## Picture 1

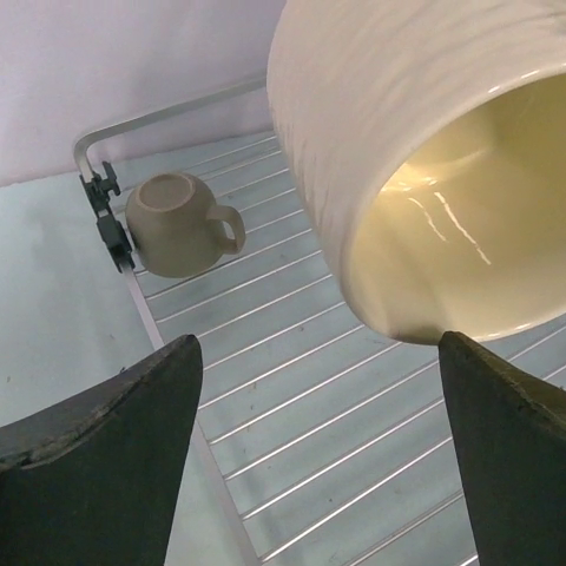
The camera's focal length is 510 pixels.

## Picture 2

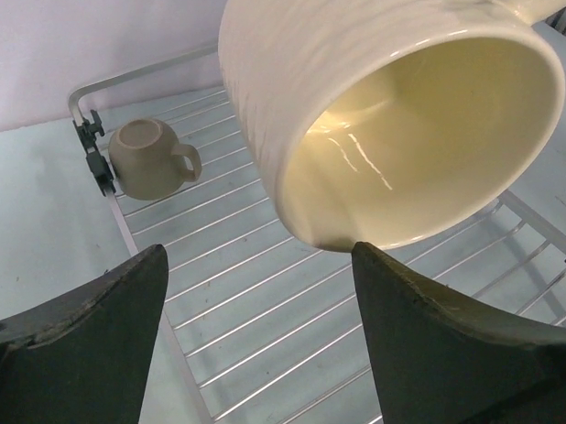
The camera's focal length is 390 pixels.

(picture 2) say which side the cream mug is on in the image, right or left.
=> right
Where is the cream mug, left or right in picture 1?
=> right
